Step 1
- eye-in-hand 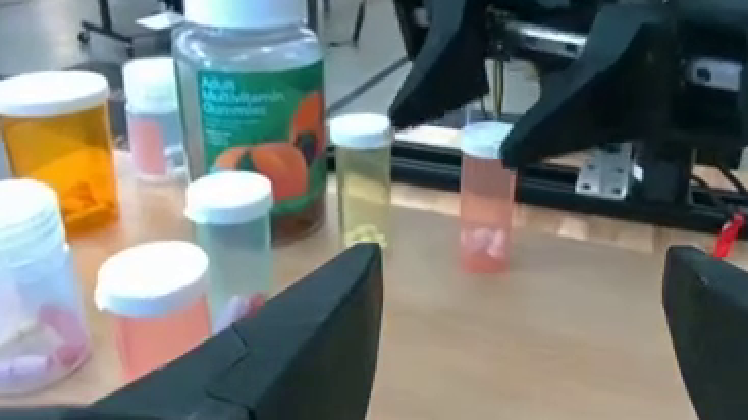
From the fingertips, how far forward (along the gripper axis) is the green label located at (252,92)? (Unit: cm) 16.2
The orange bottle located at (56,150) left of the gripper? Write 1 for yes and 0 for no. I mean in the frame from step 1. 1
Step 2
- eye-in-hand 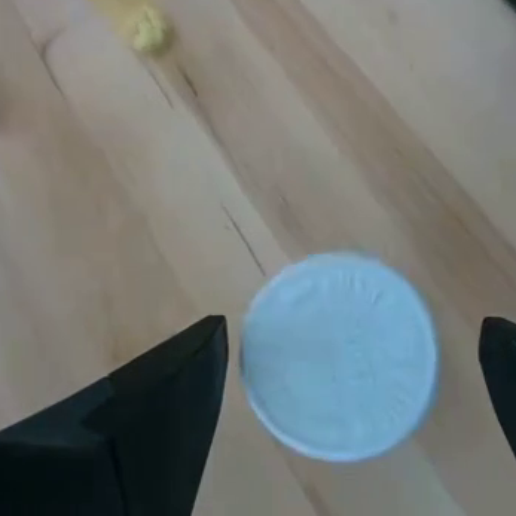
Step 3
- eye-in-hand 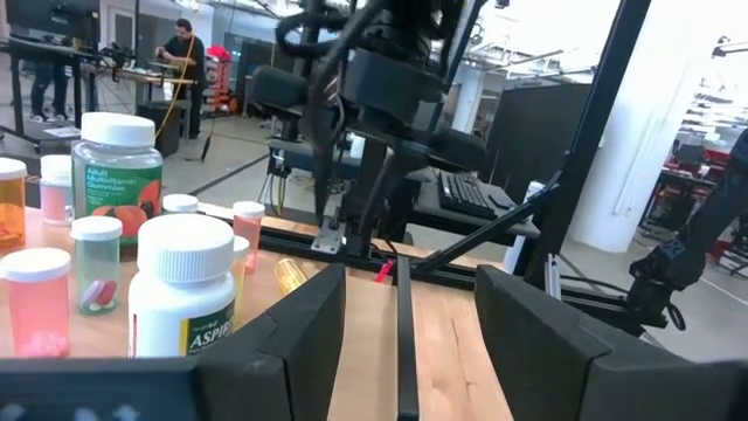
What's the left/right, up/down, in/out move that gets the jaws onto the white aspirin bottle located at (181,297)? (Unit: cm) left by 10.3, down by 4.3 and forward by 5.8
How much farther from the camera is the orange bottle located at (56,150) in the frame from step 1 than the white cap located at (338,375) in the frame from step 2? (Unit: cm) 18.2
